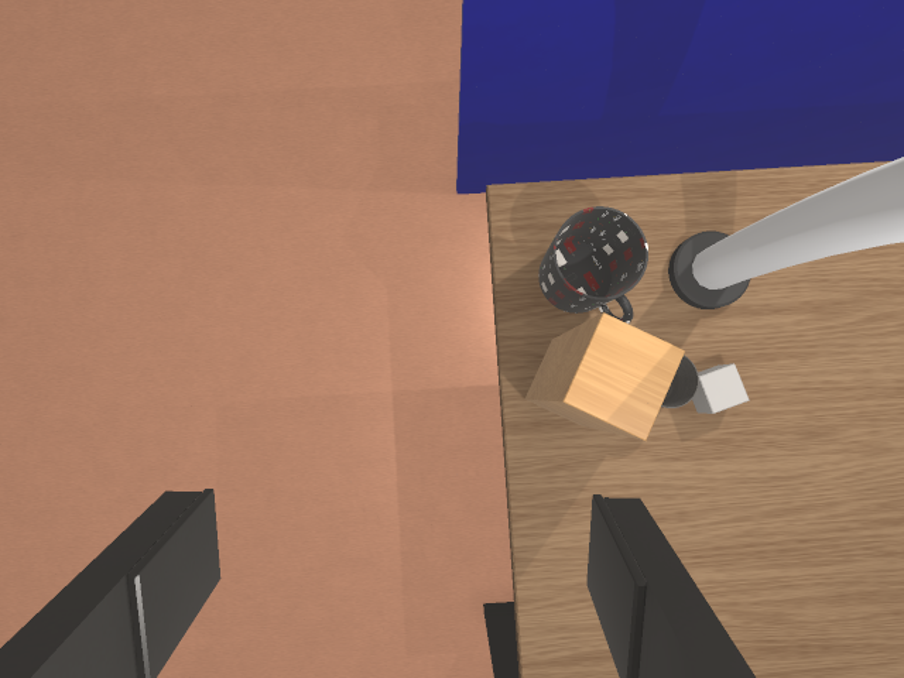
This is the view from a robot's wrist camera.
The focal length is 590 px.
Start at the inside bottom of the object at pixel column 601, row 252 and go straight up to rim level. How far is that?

11.5 cm.

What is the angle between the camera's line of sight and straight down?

5°.

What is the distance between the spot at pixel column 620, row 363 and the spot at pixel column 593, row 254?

27.2 cm.

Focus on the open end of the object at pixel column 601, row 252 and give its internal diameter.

8.9 cm.

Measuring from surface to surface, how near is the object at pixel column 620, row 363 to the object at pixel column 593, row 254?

3.4 cm.

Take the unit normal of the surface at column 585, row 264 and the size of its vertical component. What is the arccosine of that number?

0°.

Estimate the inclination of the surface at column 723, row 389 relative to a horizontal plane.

0°.

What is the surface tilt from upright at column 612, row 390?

90°.

